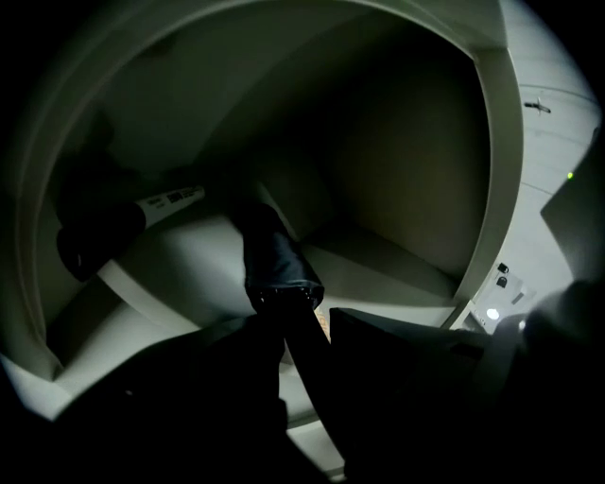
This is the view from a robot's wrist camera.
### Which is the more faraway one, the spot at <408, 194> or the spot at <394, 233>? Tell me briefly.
Probably the spot at <394, 233>.

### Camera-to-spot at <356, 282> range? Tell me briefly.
Depth: 25.6cm.

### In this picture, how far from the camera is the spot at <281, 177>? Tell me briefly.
36.8cm or so.

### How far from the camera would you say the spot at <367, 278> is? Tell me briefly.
25.2cm or so.

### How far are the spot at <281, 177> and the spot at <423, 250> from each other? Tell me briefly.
approx 36.7cm

